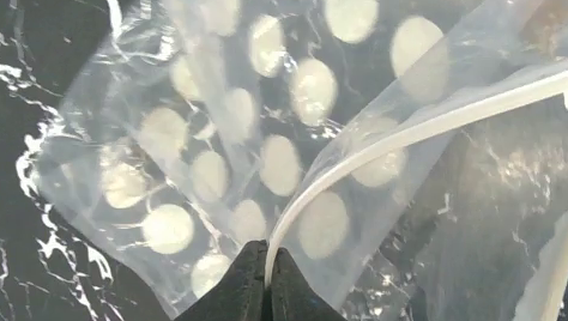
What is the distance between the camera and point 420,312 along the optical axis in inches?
11.60

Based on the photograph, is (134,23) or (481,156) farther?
(134,23)

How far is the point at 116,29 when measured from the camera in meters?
0.302

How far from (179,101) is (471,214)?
0.174 m

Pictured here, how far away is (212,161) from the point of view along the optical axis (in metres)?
0.305

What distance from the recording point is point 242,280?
11.1cm

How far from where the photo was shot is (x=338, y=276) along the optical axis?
30.2cm

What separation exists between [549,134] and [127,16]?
23.5 centimetres

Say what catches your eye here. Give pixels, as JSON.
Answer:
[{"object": "zipper", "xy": [495, 101]}]

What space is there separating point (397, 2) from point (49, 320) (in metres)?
0.315

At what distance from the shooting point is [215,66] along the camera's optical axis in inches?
11.49

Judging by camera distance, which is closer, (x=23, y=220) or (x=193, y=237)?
(x=193, y=237)

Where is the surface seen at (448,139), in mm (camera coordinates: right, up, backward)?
(86, 11, -272)

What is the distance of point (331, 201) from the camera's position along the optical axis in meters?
0.294

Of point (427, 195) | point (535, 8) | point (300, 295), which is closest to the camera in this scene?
point (300, 295)

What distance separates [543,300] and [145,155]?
24.1 cm

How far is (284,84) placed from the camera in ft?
0.935

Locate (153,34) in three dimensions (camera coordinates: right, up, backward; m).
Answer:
(-0.074, 0.071, -0.297)
